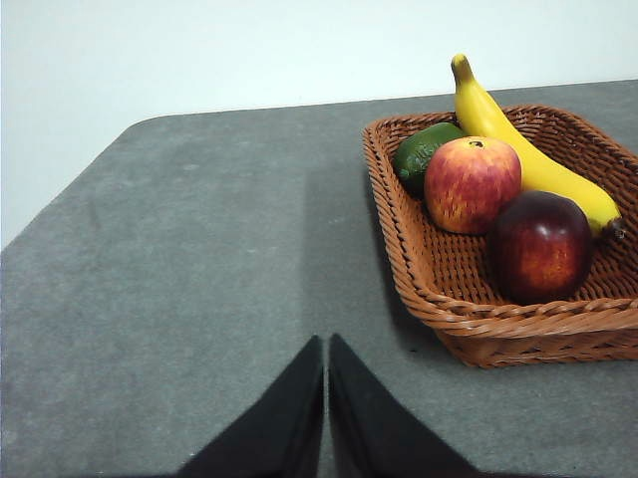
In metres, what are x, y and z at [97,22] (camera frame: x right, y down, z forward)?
(-0.314, -0.298, 0.622)

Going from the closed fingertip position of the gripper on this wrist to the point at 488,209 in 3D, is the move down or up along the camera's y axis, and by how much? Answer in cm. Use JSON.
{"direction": "up", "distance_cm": 5.1}

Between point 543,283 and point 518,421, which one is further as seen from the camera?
point 543,283

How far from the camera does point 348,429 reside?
0.087 metres

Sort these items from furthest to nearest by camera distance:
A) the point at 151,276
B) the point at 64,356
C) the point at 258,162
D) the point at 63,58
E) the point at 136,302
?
the point at 63,58 > the point at 258,162 > the point at 151,276 > the point at 136,302 > the point at 64,356

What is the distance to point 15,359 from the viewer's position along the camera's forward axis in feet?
0.937

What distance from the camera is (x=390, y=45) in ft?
2.152

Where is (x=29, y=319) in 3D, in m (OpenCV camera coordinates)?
(-0.207, 0.056, 0.317)

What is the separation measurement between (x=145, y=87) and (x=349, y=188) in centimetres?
40.1

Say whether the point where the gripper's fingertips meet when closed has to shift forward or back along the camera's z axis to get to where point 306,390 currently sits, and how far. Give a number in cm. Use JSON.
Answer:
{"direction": "back", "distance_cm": 3.2}

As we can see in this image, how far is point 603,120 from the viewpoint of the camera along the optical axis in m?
0.567

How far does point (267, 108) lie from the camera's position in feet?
2.305

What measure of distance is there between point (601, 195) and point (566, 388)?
5.64 inches

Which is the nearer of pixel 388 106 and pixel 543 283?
pixel 543 283

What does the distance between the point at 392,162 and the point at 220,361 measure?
23.2 centimetres

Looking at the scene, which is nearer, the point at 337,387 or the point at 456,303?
the point at 337,387

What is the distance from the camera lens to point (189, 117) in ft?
2.292

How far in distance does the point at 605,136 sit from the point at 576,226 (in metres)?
0.157

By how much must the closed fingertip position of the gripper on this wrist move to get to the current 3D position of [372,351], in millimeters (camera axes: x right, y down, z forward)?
(27, 38, 150)

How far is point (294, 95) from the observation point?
2.256 feet

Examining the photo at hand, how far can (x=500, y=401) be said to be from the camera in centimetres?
23.9

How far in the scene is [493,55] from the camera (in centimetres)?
67.2

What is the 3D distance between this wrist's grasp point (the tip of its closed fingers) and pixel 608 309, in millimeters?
150

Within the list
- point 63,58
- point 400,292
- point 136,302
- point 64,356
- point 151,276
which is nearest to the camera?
point 400,292

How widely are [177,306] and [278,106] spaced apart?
45.3cm

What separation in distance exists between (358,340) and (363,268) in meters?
0.074

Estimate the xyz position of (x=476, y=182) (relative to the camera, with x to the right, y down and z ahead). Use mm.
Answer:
(104, -40, 316)
